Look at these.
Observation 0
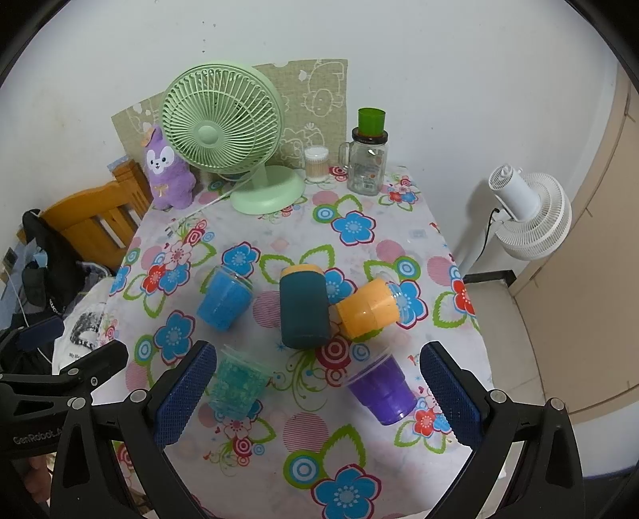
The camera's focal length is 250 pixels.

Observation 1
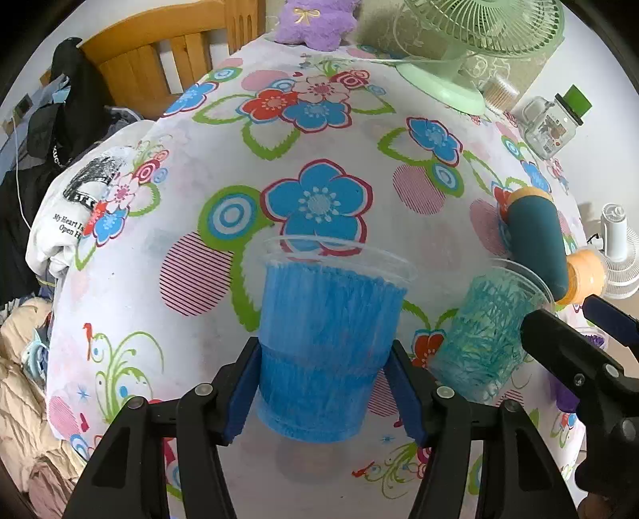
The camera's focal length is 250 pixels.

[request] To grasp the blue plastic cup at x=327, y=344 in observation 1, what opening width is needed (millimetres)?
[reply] Somewhere near 55 mm.
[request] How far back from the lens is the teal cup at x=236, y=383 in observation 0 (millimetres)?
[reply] The teal cup at x=236, y=383 in observation 0 sits about 249 mm away.
